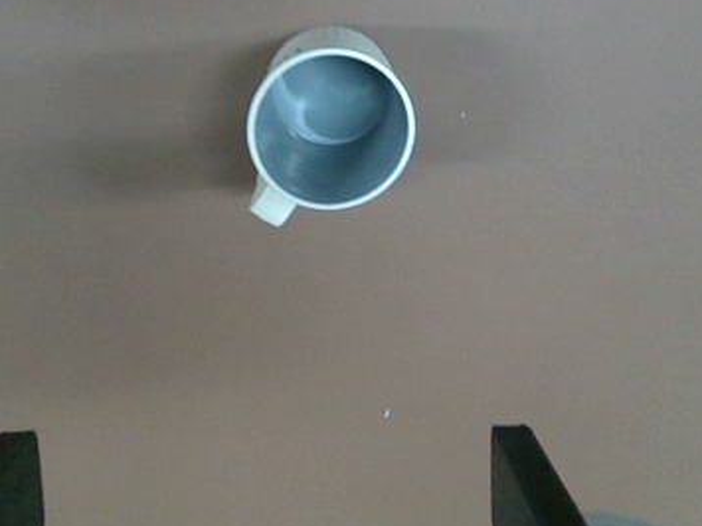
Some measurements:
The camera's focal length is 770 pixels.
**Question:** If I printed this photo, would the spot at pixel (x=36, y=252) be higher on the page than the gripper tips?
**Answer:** yes

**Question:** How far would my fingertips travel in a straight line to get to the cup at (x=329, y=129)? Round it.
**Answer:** 13 inches

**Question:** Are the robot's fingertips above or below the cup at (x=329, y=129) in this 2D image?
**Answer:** below

